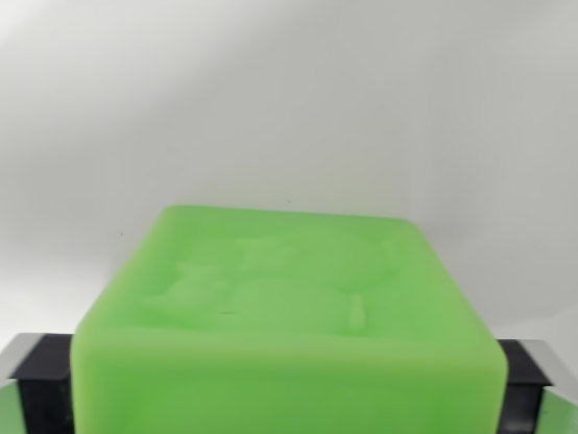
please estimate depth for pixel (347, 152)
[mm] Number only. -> 111
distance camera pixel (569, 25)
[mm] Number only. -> 103
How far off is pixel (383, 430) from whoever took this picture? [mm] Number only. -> 76
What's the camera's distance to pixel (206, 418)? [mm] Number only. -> 75
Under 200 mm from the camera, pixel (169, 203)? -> yes
